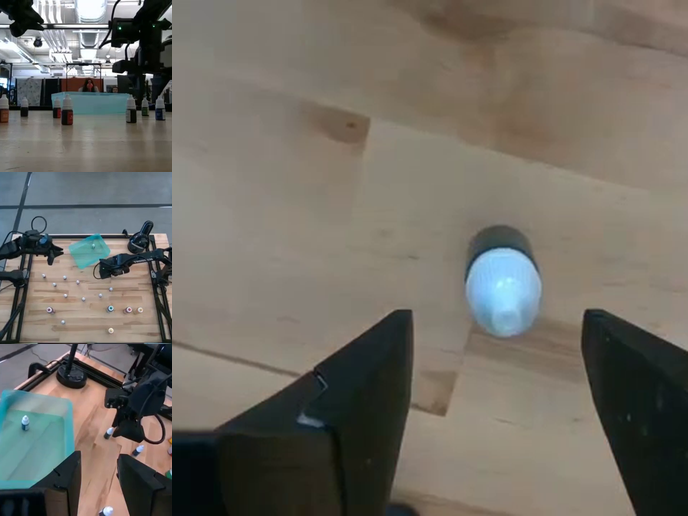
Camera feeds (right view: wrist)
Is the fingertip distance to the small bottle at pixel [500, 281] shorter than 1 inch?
Yep

